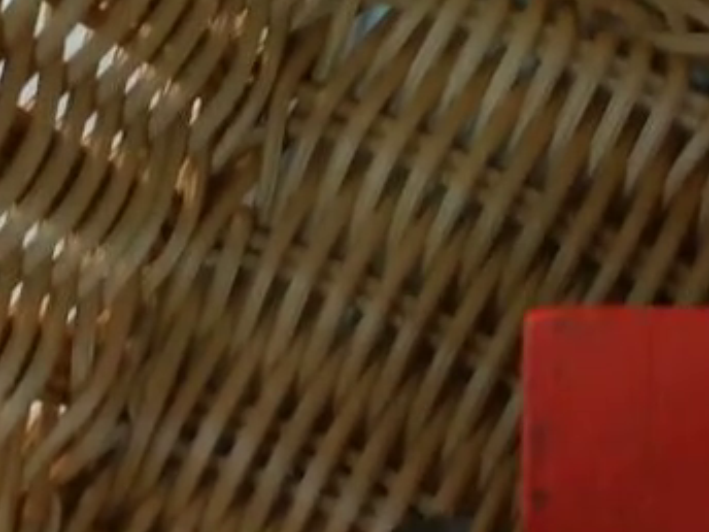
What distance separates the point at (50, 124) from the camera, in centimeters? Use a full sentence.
From the look of it, the point at (50, 124) is 15.0 cm from the camera.
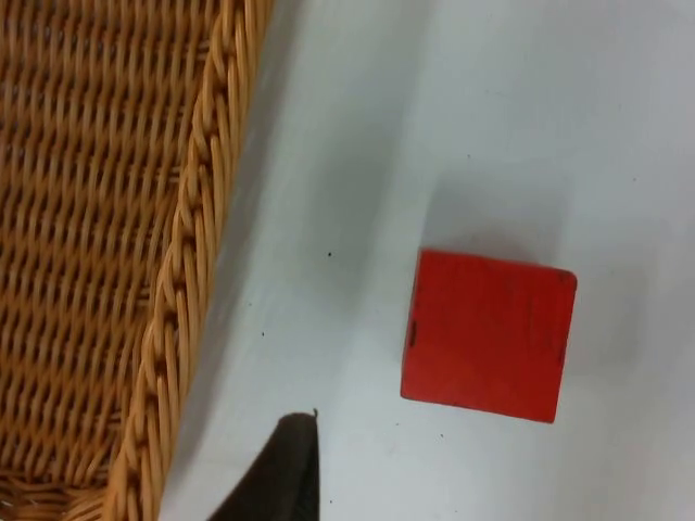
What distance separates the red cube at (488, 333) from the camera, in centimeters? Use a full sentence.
From the look of it, the red cube at (488, 333) is 20.9 cm from the camera.
